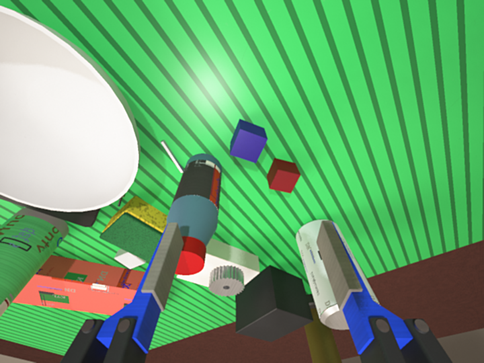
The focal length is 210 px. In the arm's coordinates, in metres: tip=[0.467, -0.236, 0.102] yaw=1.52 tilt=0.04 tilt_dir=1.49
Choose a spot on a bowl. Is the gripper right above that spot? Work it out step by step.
Bowl: pixel (60, 122)
Where the gripper would land: (242, 147)
Gap right in the picture ≈ -0.184 m
Gap up in the picture ≈ 0.037 m
Picture right, in the arm's axes = (cos(yaw), sin(yaw)) = (cos(1.52), sin(1.52)) = (0.051, 0.999)
Picture up, in the arm's axes = (-sin(yaw), cos(yaw)) = (-0.999, 0.051)
Move = gap right × picture right + gap up × picture up = -0.184 × (0.051, 0.999) + 0.037 × (-0.999, 0.051) = (-0.046, -0.182) m
Goal = tip + move = (0.467, -0.236) + (-0.046, -0.182) = (0.421, -0.418) m
Distance to move = √((-0.046)² + (-0.182)²) = 0.188 m
Lined up (within 0.02 m)? 0.188 ≥ 0.02, so no
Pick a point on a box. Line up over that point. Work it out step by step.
Box: pixel (225, 257)
Where the gripper would land: (242, 147)
Gap right in the picture ≈ -0.030 m
Gap up in the picture ≈ -0.169 m
Picture right, in the arm's axes = (cos(yaw), sin(yaw)) = (cos(1.52), sin(1.52)) = (0.051, 0.999)
Picture up, in the arm's axes = (-sin(yaw), cos(yaw)) = (-0.999, 0.051)
Move = gap right × picture right + gap up × picture up = -0.030 × (0.051, 0.999) + (-0.169) × (-0.999, 0.051) = (0.167, -0.039) m
Goal = tip + move = (0.467, -0.236) + (0.167, -0.039) = (0.634, -0.275) m
Distance to move = √(0.167² + (-0.039)²) = 0.171 m
Already lined up (within 0.02 m)? 0.171 ≥ 0.02, so no
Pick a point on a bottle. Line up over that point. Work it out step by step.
Bottle: pixel (196, 210)
Where the gripper would land: (242, 147)
Gap right in the picture ≈ -0.040 m
Gap up in the picture ≈ -0.009 m
Picture right, in the arm's axes = (cos(yaw), sin(yaw)) = (cos(1.52), sin(1.52)) = (0.051, 0.999)
Picture up, in the arm's axes = (-sin(yaw), cos(yaw)) = (-0.999, 0.051)
Move = gap right × picture right + gap up × picture up = -0.040 × (0.051, 0.999) + (-0.009) × (-0.999, 0.051) = (0.007, -0.040) m
Goal = tip + move = (0.467, -0.236) + (0.007, -0.040) = (0.474, -0.276) m
Distance to move = √(0.007² + (-0.040)²) = 0.041 m
Already lined up (within 0.02 m)? 0.041 ≥ 0.02, so no
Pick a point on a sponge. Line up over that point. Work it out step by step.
Sponge: pixel (136, 228)
Where the gripper would land: (242, 147)
Gap right in the picture ≈ -0.135 m
Gap up in the picture ≈ -0.087 m
Picture right, in the arm's axes = (cos(yaw), sin(yaw)) = (cos(1.52), sin(1.52)) = (0.051, 0.999)
Picture up, in the arm's axes = (-sin(yaw), cos(yaw)) = (-0.999, 0.051)
Move = gap right × picture right + gap up × picture up = -0.135 × (0.051, 0.999) + (-0.087) × (-0.999, 0.051) = (0.080, -0.139) m
Goal = tip + move = (0.467, -0.236) + (0.080, -0.139) = (0.547, -0.375) m
Distance to move = √(0.080² + (-0.139)²) = 0.160 m
Already lined up (within 0.02 m)? 0.160 ≥ 0.02, so no
